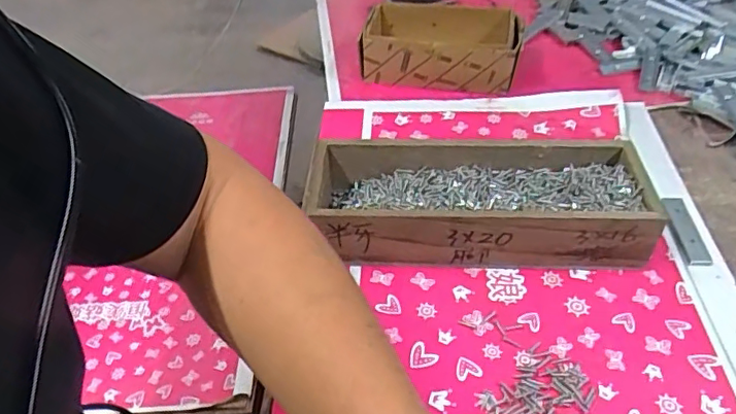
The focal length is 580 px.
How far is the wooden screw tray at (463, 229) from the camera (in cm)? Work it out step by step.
Endpoints: (301, 203), (662, 205)
Actual size ≈ 31.9 cm
Size in the image = √((662 - 301)² + (205 - 203)²) = 361 px
Depth = focal length · actual size / size in the image = 580 · 31.9 / 361 = 51.3 cm
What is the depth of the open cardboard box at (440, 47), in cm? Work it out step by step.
Endpoints: (359, 40), (520, 53)
Actual size ≈ 20.0 cm
Size in the image = √((520 - 359)² + (53 - 40)²) = 162 px
Depth = focal length · actual size / size in the image = 580 · 20.0 / 162 = 71.6 cm
